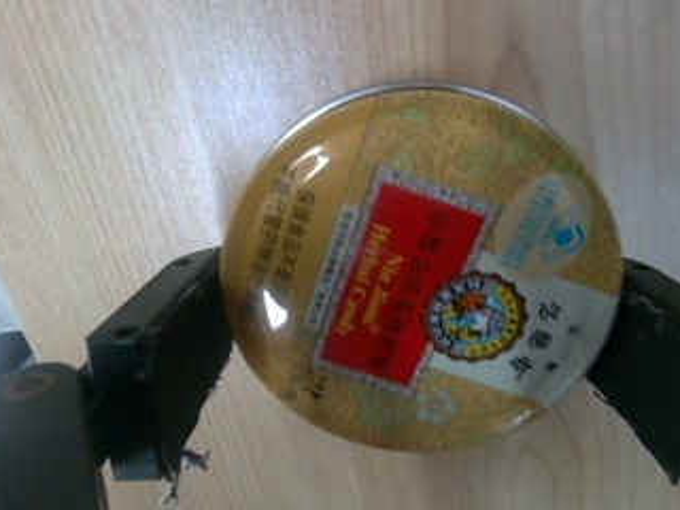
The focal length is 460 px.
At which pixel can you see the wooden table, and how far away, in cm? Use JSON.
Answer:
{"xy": [66, 128], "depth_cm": 10.2}

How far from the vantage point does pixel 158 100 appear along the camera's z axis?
0.321 feet

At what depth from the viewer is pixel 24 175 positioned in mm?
108

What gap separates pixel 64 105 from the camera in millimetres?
100

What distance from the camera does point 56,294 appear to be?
4.68 inches

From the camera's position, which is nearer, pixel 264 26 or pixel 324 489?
pixel 264 26

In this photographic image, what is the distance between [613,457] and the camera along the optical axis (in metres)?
0.119

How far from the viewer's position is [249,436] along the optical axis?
0.130m

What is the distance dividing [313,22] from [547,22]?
4.4 centimetres

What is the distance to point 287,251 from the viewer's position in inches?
2.91

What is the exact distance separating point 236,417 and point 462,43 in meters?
0.107

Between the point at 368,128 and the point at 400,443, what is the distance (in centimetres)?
5.6

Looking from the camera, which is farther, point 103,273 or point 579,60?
point 103,273

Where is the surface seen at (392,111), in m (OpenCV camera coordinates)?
(0.007, -0.020, 0.065)

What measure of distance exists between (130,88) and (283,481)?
0.364 feet

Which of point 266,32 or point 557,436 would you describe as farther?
point 557,436

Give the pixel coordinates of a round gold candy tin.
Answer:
[421, 264]

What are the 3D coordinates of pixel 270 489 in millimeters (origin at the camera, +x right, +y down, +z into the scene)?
(-20, 69, 137)

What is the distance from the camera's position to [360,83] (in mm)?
92
